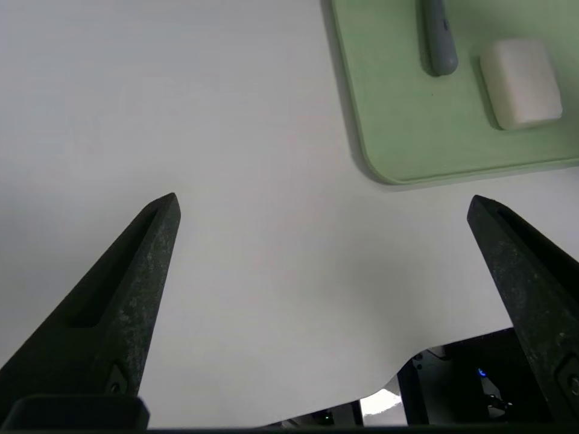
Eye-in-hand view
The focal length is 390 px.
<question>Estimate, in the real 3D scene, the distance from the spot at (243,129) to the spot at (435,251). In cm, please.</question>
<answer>I get 19.8 centimeters.</answer>
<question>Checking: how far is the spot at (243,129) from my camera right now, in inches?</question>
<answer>Somewhere near 13.0 inches.</answer>
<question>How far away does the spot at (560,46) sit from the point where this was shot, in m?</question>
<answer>It's about 0.414 meters away.</answer>
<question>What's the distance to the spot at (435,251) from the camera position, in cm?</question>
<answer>That's 34.3 centimeters.</answer>
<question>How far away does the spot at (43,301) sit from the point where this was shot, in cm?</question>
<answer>Roughly 27.9 centimeters.</answer>
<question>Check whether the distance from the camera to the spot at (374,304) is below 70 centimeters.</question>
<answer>yep</answer>
